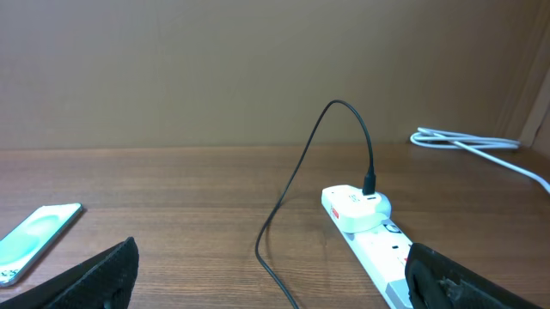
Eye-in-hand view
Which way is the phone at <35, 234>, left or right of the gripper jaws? left
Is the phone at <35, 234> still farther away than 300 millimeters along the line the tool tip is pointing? no
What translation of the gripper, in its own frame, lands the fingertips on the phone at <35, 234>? 319 millimeters left; 182 millimeters down; 218 millimeters forward
